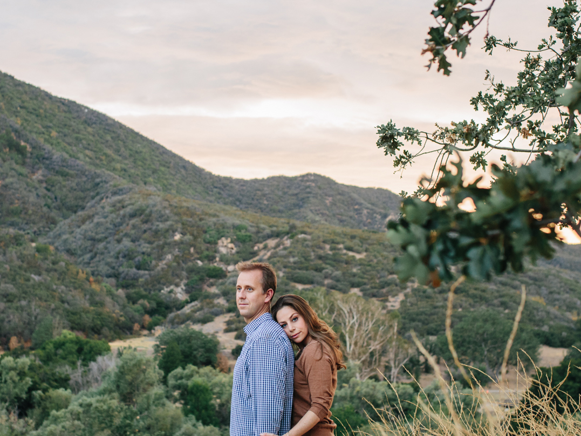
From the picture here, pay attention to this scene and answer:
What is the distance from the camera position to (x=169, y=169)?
2554 inches

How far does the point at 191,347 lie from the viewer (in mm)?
23556

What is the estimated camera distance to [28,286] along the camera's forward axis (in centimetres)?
2936

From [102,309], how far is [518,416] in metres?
29.6

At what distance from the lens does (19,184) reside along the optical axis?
47155 millimetres

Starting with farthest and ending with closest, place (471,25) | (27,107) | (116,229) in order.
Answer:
(27,107) > (116,229) > (471,25)

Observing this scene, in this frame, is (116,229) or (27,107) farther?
(27,107)

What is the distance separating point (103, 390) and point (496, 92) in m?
14.1

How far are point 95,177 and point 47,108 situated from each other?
16806mm

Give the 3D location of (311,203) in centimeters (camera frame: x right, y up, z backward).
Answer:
(217, 156, -6268)

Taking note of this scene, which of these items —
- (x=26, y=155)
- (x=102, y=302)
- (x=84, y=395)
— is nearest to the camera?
(x=84, y=395)

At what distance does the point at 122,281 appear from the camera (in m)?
36.9

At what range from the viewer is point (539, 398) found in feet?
13.7

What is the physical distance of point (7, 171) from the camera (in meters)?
47.9

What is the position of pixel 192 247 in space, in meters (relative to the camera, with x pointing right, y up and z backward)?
(-6.44, -1.90, -38.83)

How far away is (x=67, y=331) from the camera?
25.4m

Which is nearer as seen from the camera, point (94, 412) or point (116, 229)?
point (94, 412)

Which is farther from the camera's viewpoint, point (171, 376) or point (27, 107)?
point (27, 107)

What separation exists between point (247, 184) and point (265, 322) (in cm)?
6714

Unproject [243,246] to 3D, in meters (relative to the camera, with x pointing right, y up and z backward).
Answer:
(-3.16, -1.89, -39.49)

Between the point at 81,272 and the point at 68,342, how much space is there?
1086 cm

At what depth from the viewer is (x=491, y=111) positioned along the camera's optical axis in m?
4.13

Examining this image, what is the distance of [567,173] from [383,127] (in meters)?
2.88
